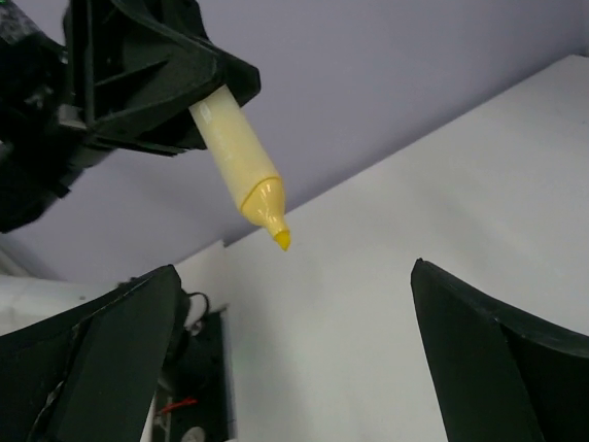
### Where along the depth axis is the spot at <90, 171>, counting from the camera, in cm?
~65.2 cm

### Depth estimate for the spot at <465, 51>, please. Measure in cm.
~65.8 cm

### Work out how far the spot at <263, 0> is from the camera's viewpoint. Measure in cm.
~57.3 cm

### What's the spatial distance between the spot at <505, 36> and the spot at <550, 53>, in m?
~0.101 m

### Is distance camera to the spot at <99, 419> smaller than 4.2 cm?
nope

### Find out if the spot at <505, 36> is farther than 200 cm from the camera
nope

